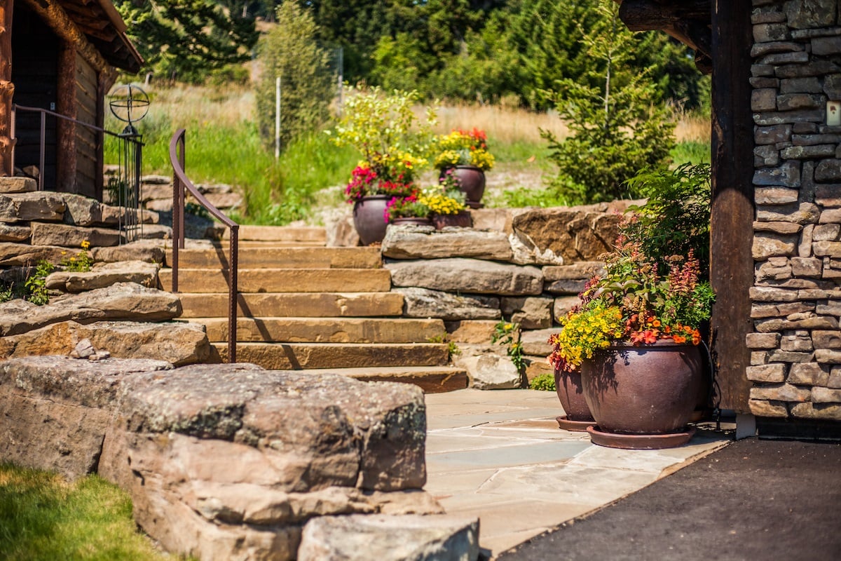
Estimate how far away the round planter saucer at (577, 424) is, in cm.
485.2
